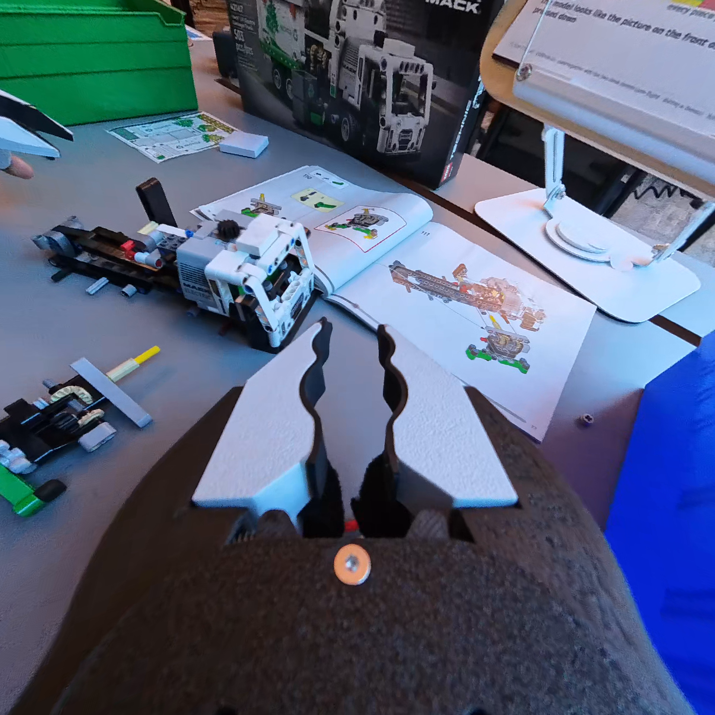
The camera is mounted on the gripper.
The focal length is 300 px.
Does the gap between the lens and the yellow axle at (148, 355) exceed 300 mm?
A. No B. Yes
A

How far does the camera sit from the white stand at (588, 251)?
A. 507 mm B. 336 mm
B

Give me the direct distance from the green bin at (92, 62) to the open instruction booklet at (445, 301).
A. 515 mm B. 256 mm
A

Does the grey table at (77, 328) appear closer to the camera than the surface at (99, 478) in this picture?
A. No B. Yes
A

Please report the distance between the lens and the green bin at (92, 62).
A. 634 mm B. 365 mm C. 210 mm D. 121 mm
B

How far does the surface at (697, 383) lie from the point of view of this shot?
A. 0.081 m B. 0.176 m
B

